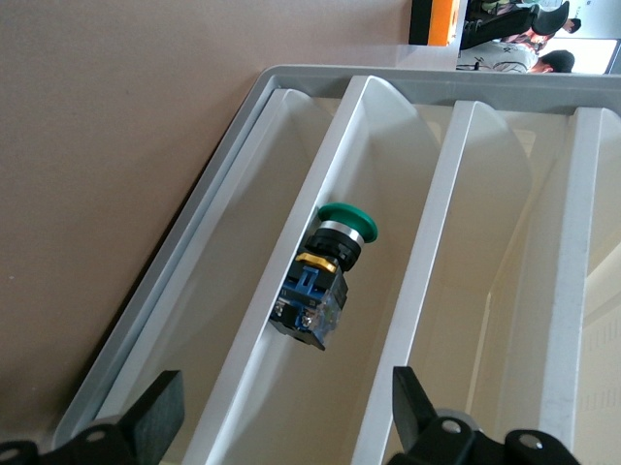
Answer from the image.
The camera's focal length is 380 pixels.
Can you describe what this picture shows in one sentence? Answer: A push button switch with a green cap lies in one compartment of a pale divided bin on a brown surface, with black gripper fingers at the bottom edge and people in the background at the top right.
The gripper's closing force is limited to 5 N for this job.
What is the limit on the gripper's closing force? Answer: The closing force is limited to 5 N.
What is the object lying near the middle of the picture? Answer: A green push button switch
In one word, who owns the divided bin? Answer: Unknown
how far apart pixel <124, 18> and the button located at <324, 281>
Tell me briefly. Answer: I get 16.1 cm.
